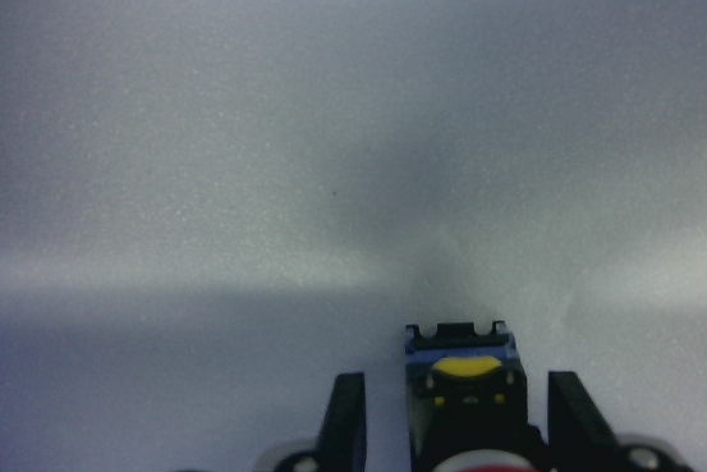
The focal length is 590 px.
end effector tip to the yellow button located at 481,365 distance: 0.025 m
